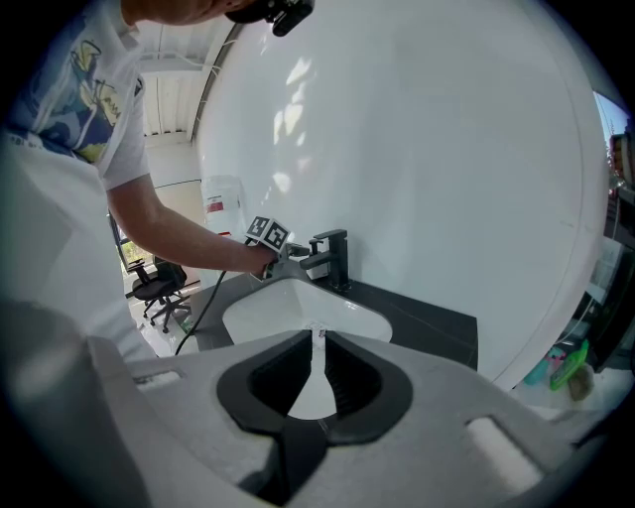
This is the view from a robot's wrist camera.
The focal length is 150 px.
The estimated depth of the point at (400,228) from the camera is 354 mm.
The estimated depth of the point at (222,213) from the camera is 930 mm.
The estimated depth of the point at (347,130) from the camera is 354 mm.
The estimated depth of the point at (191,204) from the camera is 2380 mm.
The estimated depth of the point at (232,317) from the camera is 402 mm.
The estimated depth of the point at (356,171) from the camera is 386 mm.
